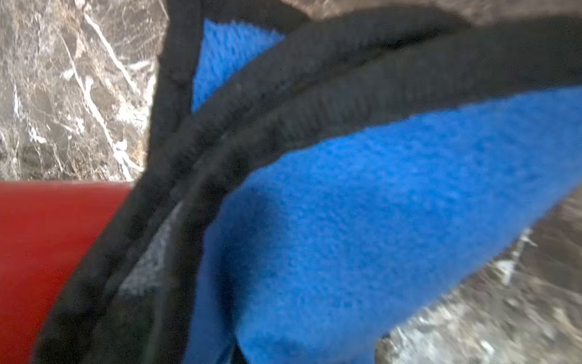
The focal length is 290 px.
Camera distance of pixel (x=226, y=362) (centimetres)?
~7.7 cm
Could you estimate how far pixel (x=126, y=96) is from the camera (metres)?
~0.201 m
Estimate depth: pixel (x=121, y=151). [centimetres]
~20.7 cm
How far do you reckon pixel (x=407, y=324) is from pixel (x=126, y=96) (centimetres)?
~21.7 cm
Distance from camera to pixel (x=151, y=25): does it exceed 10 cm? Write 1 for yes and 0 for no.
1
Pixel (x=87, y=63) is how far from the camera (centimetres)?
~21.6 cm
